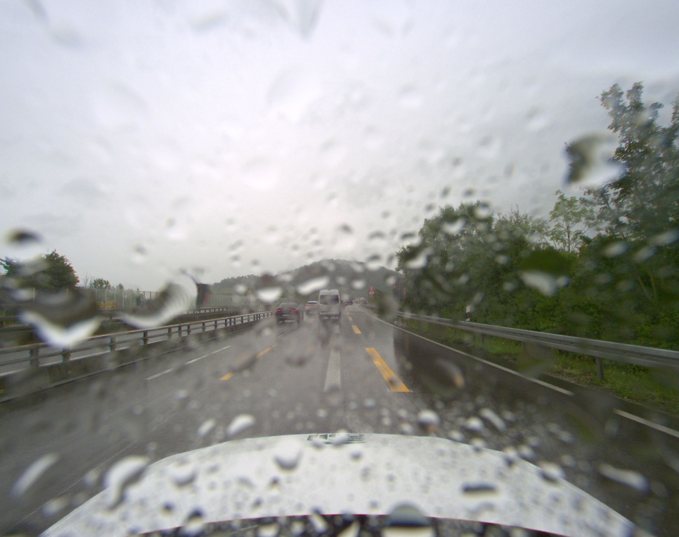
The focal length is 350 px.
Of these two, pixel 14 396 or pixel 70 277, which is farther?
pixel 70 277

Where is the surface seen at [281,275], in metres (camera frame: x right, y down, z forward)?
(-8.67, 1.23, 53.34)

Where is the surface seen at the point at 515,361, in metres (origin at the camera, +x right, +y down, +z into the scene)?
(4.57, 2.40, 9.08)

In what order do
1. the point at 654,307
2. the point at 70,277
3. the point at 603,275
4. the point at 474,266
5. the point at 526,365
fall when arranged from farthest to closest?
the point at 70,277
the point at 474,266
the point at 603,275
the point at 654,307
the point at 526,365

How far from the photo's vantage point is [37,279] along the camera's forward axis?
46086 millimetres

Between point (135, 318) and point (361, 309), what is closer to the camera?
point (135, 318)

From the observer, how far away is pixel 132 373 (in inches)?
335

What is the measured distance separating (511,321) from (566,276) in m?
2.98

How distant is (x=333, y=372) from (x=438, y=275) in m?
24.0

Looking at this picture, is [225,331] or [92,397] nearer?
[92,397]

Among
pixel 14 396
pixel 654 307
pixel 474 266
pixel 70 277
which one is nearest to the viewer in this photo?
pixel 14 396

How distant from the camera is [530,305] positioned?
15338 mm

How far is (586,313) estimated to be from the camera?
12415mm

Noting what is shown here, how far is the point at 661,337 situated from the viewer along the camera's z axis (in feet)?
30.1

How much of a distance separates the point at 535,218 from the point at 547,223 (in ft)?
1.90

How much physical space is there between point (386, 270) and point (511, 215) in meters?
34.3

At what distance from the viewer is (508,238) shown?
17.6 m

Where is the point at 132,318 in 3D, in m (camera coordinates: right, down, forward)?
(-5.29, 1.27, 8.87)

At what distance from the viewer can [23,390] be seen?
588 centimetres

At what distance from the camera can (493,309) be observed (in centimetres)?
1789

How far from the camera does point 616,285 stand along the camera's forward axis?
40.4ft

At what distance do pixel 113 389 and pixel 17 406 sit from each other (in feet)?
8.71

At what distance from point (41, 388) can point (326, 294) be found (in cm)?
2325
